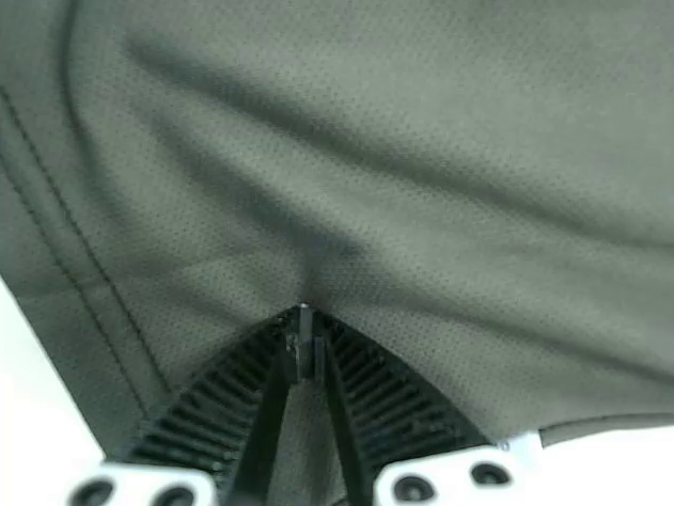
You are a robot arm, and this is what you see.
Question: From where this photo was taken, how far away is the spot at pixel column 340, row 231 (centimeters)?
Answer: 11.3 centimeters.

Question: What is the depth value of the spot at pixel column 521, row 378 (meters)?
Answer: The camera is 0.131 meters from the spot at pixel column 521, row 378.

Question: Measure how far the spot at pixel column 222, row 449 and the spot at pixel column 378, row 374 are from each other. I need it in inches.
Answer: I'd say 1.3 inches.

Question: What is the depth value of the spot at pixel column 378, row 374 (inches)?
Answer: Somewhere near 3.9 inches.

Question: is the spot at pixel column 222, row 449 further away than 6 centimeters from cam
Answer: Yes

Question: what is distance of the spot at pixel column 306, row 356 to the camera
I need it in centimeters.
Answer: Roughly 12.1 centimeters.

